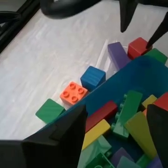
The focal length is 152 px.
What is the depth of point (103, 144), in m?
0.175
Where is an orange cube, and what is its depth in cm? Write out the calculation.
Pixel: (72, 91)
Endpoints: (66, 102), (80, 85)
Size in the image = sqrt((80 - 66)^2 + (102 - 85)^2) = 22 px
Real size ≈ 3.4 cm
Distance from the camera = focal length * real size / size in the image = 152 * 3.4 / 22 = 23.5 cm
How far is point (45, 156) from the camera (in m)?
0.047
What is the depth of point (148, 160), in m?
0.171
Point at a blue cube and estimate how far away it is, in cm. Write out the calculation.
Pixel: (93, 76)
Endpoints: (86, 87), (99, 69)
Size in the image = sqrt((99 - 86)^2 + (87 - 69)^2) = 22 px
Real size ≈ 3.6 cm
Distance from the camera = focal length * real size / size in the image = 152 * 3.6 / 22 = 24.9 cm
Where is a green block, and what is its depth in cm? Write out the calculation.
Pixel: (49, 110)
Endpoints: (42, 120), (57, 103)
Size in the image = sqrt((57 - 42)^2 + (120 - 103)^2) = 23 px
Real size ≈ 3.0 cm
Distance from the camera = focal length * real size / size in the image = 152 * 3.0 / 23 = 19.8 cm
